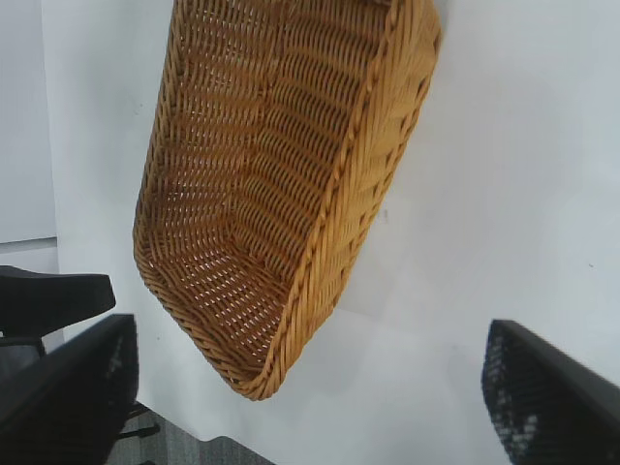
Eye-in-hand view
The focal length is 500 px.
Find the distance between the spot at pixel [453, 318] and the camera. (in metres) 0.298
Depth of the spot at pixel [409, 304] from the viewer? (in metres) 0.317
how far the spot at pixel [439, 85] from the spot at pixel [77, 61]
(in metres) 0.476
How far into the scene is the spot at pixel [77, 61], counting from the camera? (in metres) 0.596
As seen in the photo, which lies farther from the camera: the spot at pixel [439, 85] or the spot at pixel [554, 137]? spot at pixel [439, 85]
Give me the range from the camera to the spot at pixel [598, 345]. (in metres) 0.249
